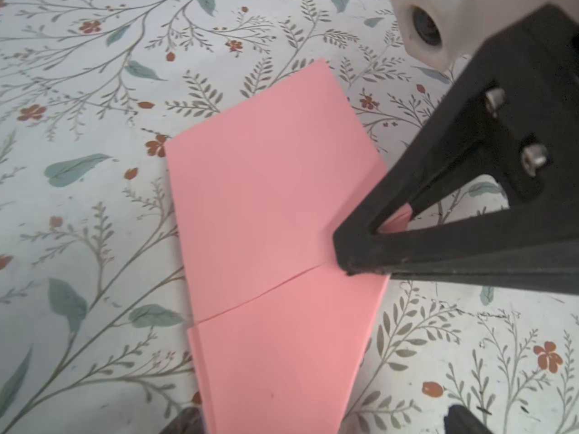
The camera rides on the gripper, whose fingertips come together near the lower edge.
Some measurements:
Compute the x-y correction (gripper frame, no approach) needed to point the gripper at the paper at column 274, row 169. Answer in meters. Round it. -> left 0.02 metres / up 0.05 metres
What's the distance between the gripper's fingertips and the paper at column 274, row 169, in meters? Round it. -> 0.10 metres
